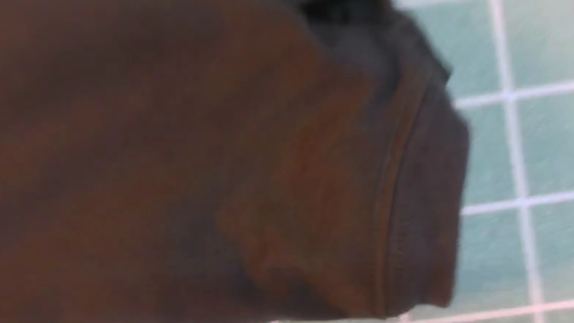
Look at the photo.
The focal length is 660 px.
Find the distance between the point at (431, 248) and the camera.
The point at (431, 248) sits 0.213 m from the camera.
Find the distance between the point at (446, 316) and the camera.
The point at (446, 316) sits 0.243 m from the camera.
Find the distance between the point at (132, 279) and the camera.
The point at (132, 279) sits 0.231 m from the camera.
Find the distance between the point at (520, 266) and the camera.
The point at (520, 266) sits 0.242 m from the camera.
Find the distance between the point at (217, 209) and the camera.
The point at (217, 209) sits 0.231 m from the camera.
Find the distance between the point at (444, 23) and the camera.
The point at (444, 23) sits 0.244 m from the camera.
